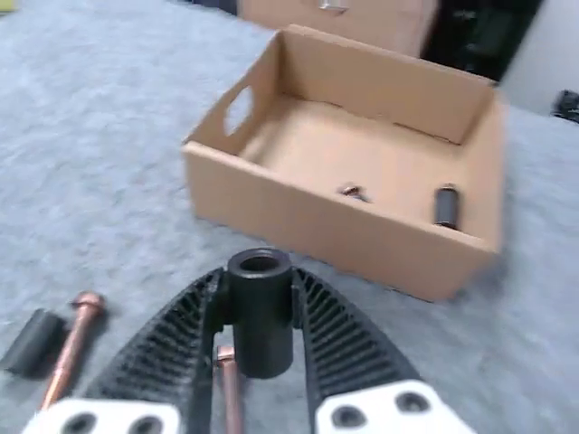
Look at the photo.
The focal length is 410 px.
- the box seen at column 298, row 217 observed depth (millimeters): 253
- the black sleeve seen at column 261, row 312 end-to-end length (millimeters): 42
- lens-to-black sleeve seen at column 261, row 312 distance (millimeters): 123
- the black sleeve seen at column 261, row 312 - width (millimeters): 20
